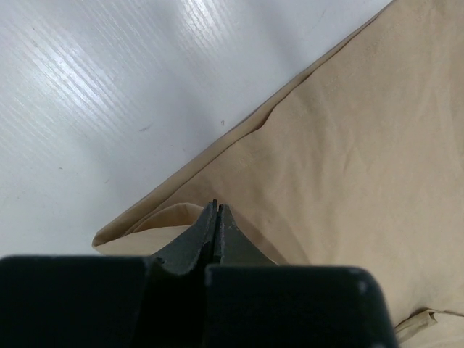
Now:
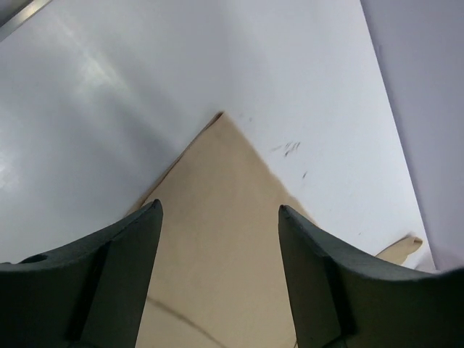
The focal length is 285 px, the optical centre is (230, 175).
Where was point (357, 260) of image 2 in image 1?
on the gripper
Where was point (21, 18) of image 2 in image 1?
out of view
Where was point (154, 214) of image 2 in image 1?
on the gripper
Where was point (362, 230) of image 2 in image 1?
out of view
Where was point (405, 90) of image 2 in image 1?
out of view
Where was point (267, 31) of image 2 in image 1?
out of view
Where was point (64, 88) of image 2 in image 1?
out of view
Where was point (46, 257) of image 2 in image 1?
on the gripper
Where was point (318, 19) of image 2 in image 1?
out of view
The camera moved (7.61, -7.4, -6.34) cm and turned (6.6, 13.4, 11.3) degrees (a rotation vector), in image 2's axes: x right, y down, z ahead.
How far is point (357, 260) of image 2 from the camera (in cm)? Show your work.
Match in image 1: it moves with the camera, so can't triangulate
Estimated depth: about 7.8 cm
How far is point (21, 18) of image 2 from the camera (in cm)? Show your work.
Match in image 1: out of view, so can't triangulate
Estimated depth: about 18.8 cm
